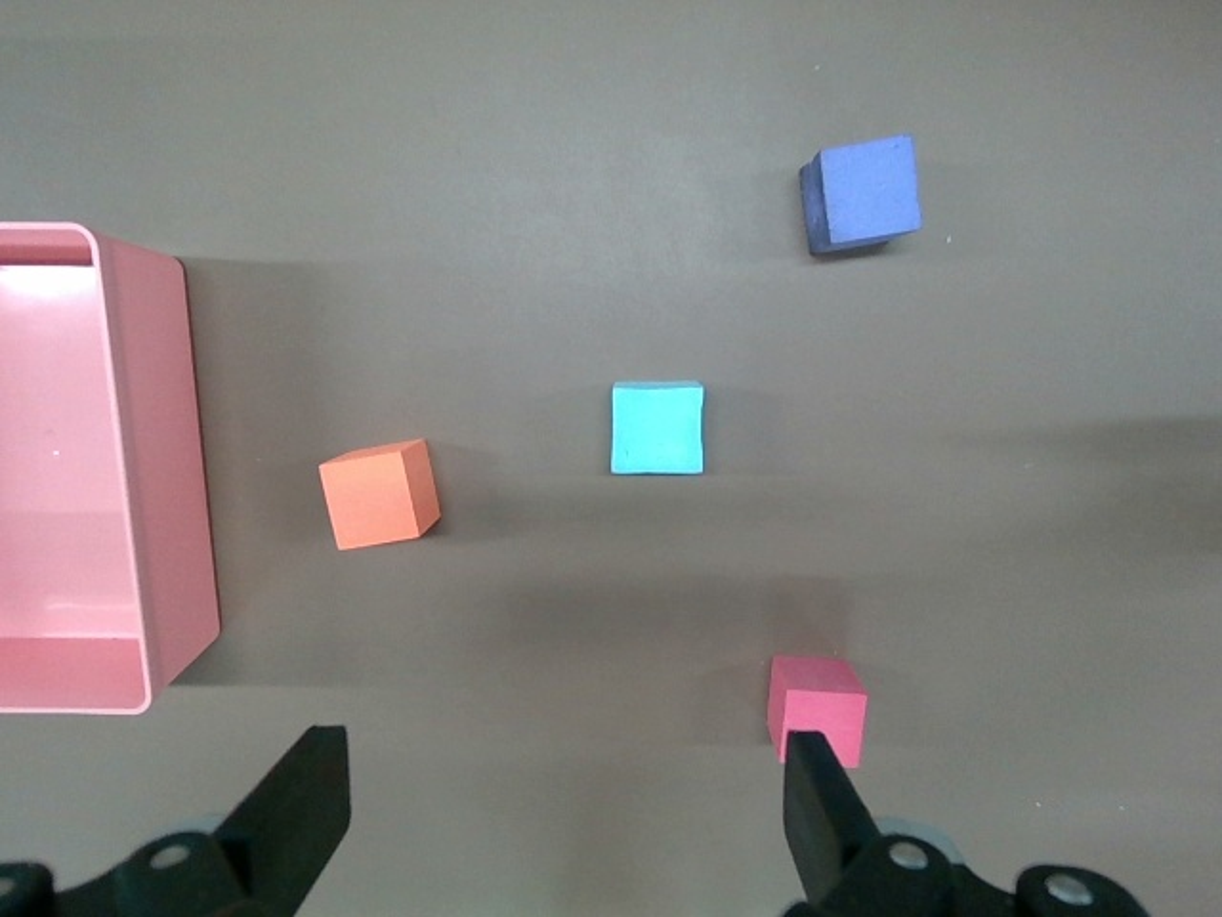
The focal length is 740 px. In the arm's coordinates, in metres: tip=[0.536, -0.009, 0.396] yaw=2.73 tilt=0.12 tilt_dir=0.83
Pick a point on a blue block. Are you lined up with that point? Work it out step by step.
Blue block: pixel (860, 190)
Spot straight below the gripper: (621, 456)
Gap right in the picture ≈ 0.154 m
Gap up in the picture ≈ 0.168 m
Picture right, in the arm's axes = (cos(yaw), sin(yaw)) = (cos(2.73), sin(2.73)) = (-0.916, 0.400)
Picture up, in the arm's axes = (-sin(yaw), cos(yaw)) = (-0.400, -0.916)
Move = gap right · picture right + gap up · picture up = 0.154 · (-0.916, 0.400) + 0.168 · (-0.400, -0.916) = (-0.208, -0.092) m
Goal = tip + move = (0.536, -0.009) + (-0.208, -0.092) = (0.328, -0.101) m
Length of the move = √((-0.208)² + (-0.092)²) = 0.227 m
Lined up (within 0.02 m)? 0.227 ≥ 0.02, so no
